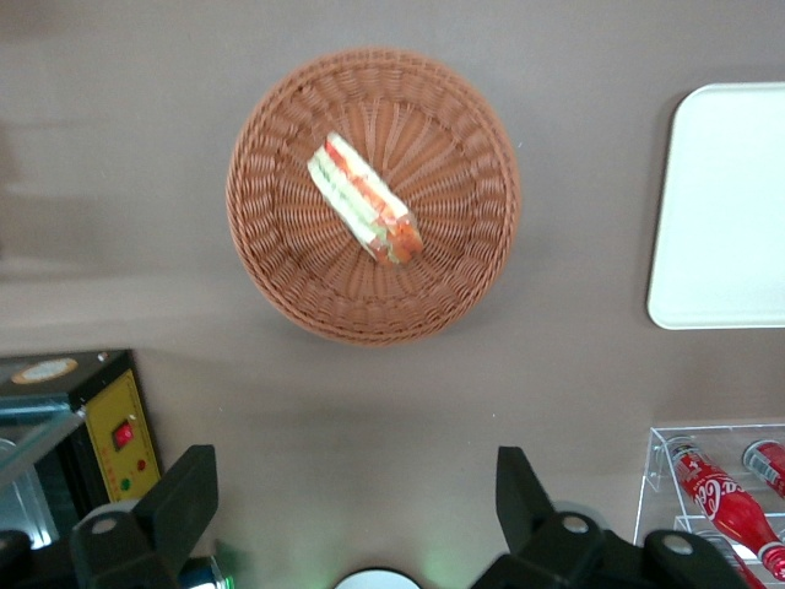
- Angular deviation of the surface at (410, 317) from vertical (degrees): 34
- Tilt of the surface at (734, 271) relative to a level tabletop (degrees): 0
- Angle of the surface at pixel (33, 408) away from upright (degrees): 74
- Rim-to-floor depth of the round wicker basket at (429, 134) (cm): 4.3
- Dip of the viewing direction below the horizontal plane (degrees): 74
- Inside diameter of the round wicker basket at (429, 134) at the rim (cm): 27.6
